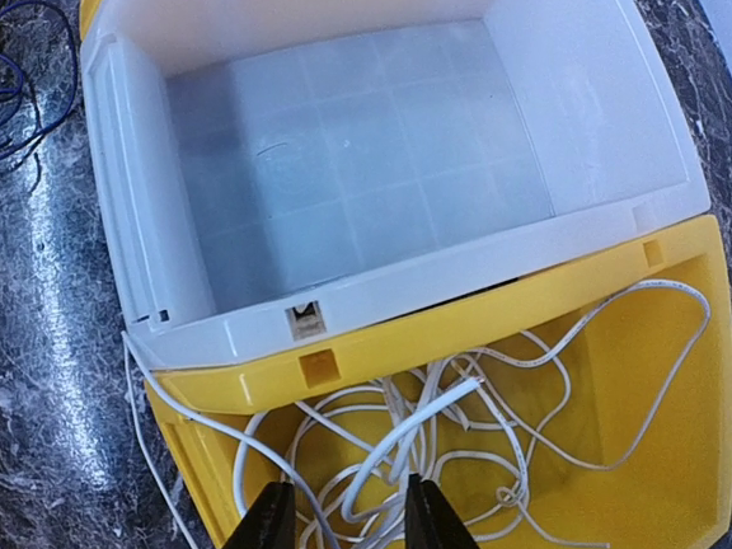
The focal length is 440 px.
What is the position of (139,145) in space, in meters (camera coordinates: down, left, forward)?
(-0.038, 0.067, 0.113)

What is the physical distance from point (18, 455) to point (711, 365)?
270 millimetres

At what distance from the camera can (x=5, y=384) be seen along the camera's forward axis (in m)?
0.140

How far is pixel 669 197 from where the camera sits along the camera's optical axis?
101 millimetres

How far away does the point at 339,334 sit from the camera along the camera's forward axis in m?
0.085

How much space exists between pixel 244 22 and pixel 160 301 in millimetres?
103

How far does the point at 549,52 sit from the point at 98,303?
0.201m

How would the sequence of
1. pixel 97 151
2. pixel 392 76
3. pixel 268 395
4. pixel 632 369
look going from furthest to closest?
1. pixel 392 76
2. pixel 632 369
3. pixel 97 151
4. pixel 268 395

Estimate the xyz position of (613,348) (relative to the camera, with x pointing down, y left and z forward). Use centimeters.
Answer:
(3.0, -10.1, 15.6)

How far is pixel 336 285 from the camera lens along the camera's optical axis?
0.086 metres

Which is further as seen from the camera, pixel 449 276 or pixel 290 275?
pixel 290 275

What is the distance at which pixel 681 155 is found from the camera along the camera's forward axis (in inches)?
4.03

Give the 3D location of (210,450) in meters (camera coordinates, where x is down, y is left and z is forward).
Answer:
(0.050, 0.044, 0.112)

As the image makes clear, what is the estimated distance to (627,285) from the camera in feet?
0.315

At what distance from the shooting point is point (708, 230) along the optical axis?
10.1 centimetres

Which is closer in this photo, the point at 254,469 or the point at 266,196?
the point at 254,469

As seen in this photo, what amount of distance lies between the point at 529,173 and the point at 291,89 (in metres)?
0.105

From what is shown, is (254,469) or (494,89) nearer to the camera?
(254,469)

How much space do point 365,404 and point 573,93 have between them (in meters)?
0.141

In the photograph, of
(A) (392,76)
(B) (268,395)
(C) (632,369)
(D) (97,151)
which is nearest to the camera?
(B) (268,395)

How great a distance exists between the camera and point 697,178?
0.103 m

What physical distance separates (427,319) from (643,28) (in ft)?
0.378

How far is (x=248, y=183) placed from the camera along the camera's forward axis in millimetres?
158
